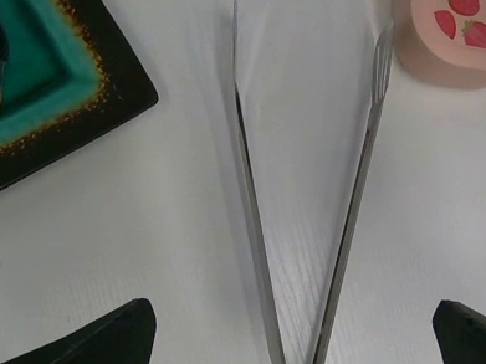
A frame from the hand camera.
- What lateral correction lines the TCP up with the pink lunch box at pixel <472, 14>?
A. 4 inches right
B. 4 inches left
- A
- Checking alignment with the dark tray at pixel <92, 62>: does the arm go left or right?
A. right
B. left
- B
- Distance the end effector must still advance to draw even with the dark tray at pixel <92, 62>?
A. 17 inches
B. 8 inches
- B
